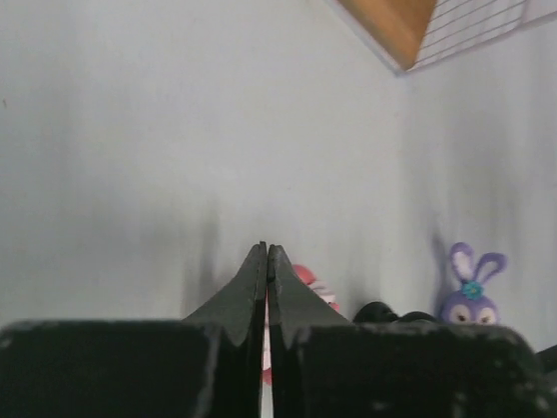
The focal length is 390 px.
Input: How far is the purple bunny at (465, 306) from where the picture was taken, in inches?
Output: around 10.7 inches
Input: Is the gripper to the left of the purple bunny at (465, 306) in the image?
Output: yep
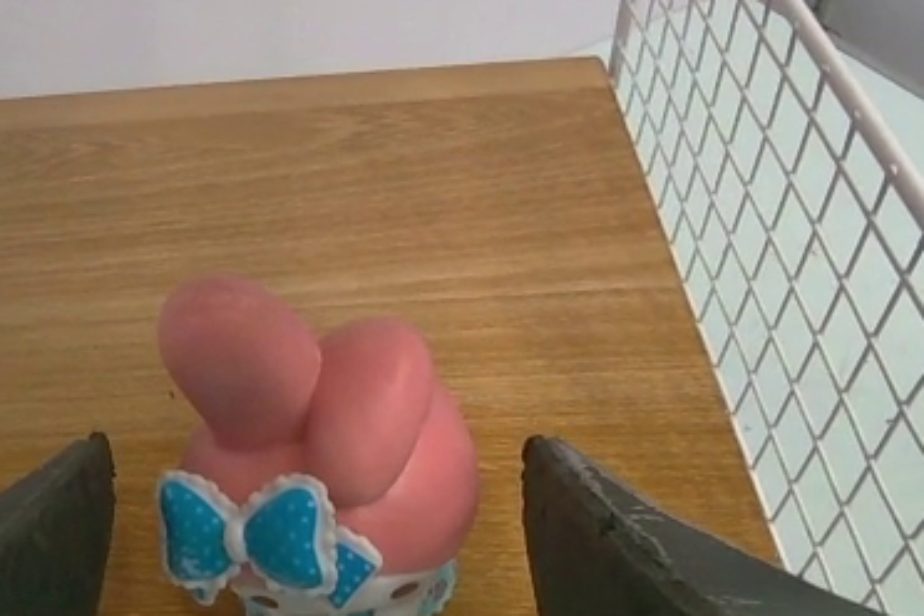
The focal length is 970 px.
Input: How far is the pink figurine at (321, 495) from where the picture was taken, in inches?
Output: around 4.7 inches
